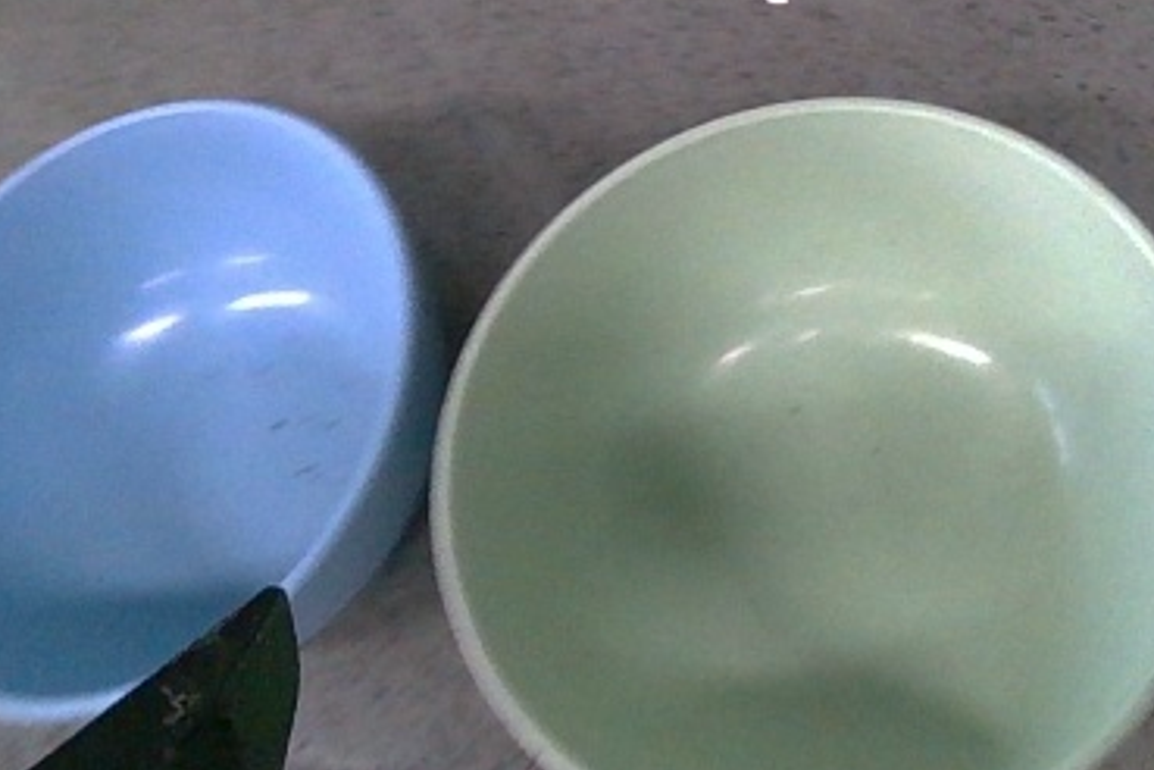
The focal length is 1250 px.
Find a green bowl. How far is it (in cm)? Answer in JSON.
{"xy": [833, 461], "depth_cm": 26.0}
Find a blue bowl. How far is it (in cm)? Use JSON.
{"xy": [145, 405], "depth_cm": 30.3}
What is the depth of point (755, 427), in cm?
26.5
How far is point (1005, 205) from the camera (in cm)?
22.5
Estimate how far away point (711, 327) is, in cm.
26.0
